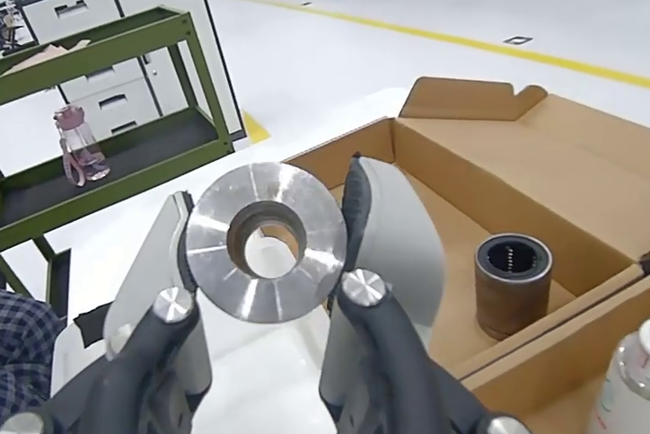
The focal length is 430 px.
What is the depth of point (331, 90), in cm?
242.5
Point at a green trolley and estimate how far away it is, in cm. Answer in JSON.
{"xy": [136, 155], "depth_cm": 128.6}
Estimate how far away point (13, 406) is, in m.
0.58
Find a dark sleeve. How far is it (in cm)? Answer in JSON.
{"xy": [512, 286], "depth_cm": 29.5}
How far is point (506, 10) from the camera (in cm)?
279.0
